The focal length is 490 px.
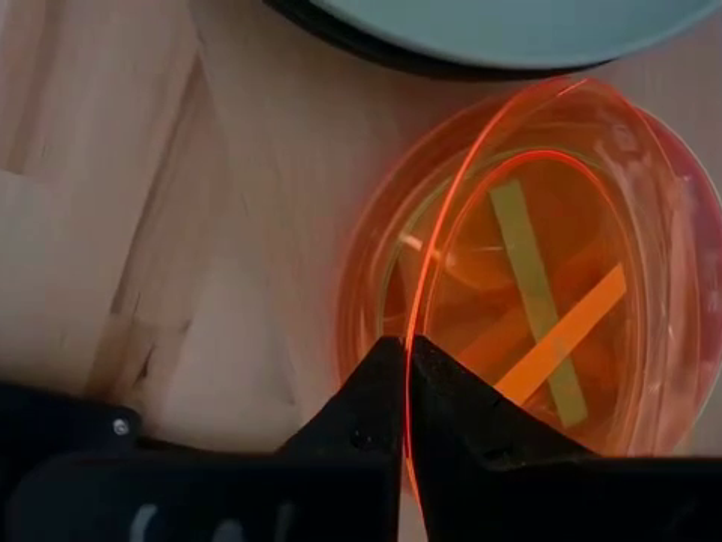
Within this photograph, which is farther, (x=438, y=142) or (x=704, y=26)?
(x=704, y=26)

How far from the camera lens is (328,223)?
16.7cm

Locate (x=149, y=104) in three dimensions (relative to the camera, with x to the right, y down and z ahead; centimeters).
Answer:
(-12.2, -9.6, 28.0)

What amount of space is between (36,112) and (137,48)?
65mm

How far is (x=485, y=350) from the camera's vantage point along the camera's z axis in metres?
0.169

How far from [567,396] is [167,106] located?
0.258m

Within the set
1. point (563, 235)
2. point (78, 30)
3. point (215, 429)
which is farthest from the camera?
point (215, 429)

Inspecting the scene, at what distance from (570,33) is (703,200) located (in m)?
0.106

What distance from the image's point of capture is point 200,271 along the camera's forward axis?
30.2 centimetres

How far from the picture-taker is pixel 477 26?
0.388 ft

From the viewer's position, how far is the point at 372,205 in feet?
0.554

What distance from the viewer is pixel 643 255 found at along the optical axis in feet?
0.604

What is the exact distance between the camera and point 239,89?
0.156 metres

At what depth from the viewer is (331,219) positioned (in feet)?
0.549

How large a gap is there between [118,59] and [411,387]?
27.4 centimetres

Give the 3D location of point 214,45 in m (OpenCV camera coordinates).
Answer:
(-0.046, -0.070, 0.152)

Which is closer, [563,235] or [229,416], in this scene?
[563,235]

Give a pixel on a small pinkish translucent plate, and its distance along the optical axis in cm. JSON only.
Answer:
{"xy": [644, 271], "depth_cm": 18.5}
